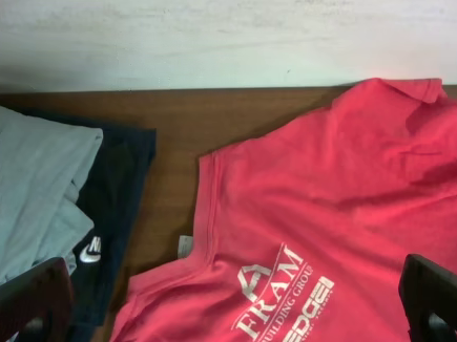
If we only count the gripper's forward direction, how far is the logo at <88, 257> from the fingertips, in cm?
17.4 cm.
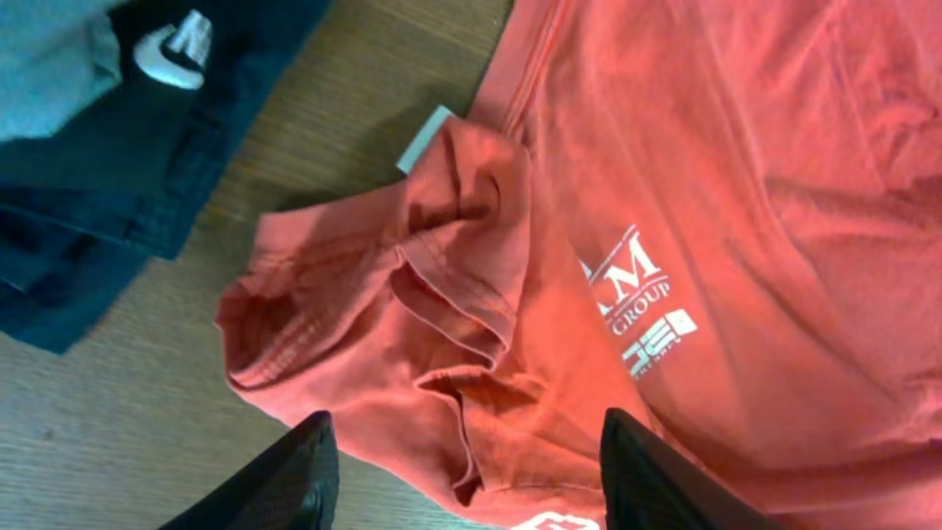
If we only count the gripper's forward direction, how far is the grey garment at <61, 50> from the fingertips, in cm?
6.0 cm.
